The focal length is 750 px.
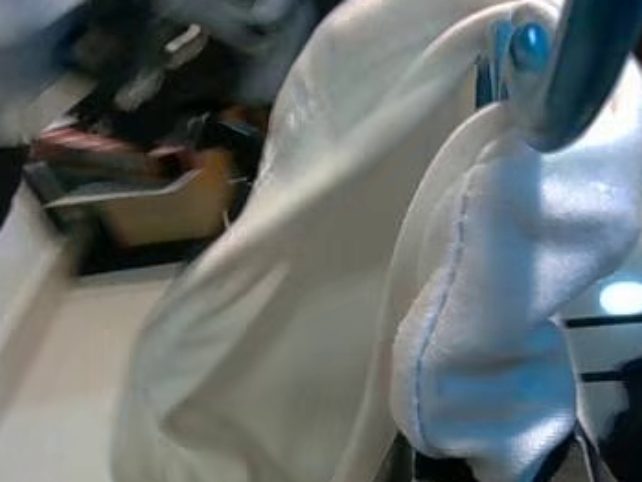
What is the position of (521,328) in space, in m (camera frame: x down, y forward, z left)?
(0.009, 0.073, -0.020)

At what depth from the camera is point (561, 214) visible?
0.239ft

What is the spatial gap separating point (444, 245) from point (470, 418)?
18 mm

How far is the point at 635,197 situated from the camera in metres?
0.077

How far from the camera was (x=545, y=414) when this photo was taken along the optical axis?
0.239ft

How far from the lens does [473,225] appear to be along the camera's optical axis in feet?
0.240

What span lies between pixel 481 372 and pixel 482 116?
2.8 cm

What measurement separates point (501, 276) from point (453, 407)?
0.014 metres

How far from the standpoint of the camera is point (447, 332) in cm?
7.2

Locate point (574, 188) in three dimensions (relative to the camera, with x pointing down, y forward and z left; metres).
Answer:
(-0.005, 0.072, -0.025)

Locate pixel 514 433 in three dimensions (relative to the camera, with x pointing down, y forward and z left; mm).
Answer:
(19, 72, -19)

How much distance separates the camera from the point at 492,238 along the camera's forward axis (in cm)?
7.3

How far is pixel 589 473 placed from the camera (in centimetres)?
7.3

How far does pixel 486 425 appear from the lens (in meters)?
0.072

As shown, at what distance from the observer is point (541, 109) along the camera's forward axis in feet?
0.213
